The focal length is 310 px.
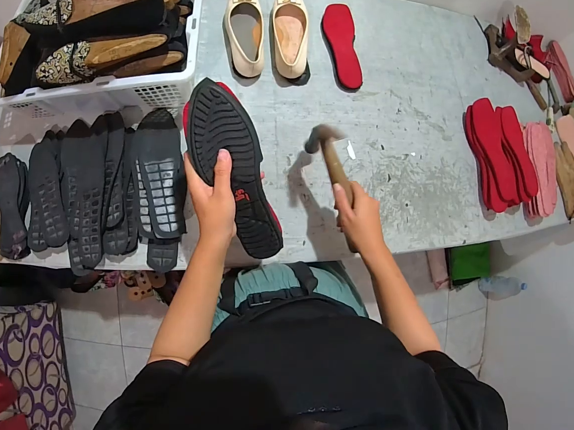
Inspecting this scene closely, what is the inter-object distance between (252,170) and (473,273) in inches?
59.51

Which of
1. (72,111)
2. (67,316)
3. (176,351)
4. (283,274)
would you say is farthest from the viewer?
(67,316)

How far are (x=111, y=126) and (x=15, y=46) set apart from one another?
0.874ft

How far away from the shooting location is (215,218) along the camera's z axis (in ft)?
1.185

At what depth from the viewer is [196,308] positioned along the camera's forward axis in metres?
0.360

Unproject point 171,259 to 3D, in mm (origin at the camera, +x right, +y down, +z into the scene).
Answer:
(-207, 84, 525)

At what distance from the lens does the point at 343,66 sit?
59.3 centimetres

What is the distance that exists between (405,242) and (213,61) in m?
0.551

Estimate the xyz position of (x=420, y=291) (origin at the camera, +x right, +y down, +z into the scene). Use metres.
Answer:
(0.681, 0.389, 1.414)

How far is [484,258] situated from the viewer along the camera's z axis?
4.686 ft

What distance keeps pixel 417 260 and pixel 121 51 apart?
1.400 meters

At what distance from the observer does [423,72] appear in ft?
2.155

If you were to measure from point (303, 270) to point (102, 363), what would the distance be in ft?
4.224

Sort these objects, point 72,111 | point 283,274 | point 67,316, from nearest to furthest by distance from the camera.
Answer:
1. point 283,274
2. point 72,111
3. point 67,316

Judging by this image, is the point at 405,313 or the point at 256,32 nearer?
the point at 405,313

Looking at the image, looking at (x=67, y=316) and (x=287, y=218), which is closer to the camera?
(x=287, y=218)

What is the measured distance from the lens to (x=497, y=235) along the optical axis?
2.029ft

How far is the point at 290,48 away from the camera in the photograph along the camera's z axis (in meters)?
0.584

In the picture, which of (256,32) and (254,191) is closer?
(254,191)

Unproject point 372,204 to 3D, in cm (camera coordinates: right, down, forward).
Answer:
(12.9, -1.4, 45.0)

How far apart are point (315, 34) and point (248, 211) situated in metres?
0.486

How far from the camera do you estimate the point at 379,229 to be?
446 mm

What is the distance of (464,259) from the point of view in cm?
137.5
